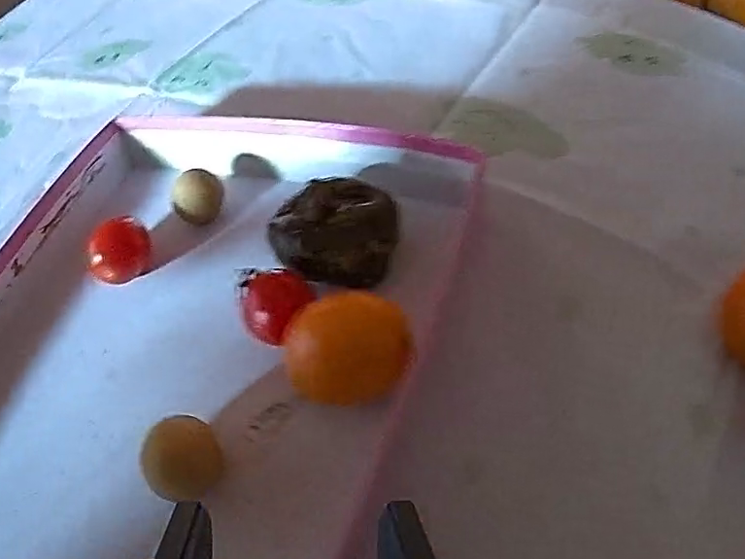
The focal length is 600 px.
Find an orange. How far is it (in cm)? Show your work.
Pixel: (346, 343)
Edge pixels: (284, 358), (411, 338)
Apparent span = √((411 − 284)² + (358 − 338)²) = 129 px
True span ≈ 3.9 cm
Distance = focal length × true span ÷ apparent span = 600 × 3.9 ÷ 129 = 18.1 cm
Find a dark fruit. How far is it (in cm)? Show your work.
Pixel: (335, 234)
Edge pixels: (279, 209), (393, 252)
Apparent span = √((393 − 279)² + (252 − 209)²) = 122 px
True span ≈ 4.5 cm
Distance = focal length × true span ÷ apparent span = 600 × 4.5 ÷ 122 = 22.1 cm
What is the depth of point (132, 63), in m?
0.368
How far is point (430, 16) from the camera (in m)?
0.319
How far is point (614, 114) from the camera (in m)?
0.245
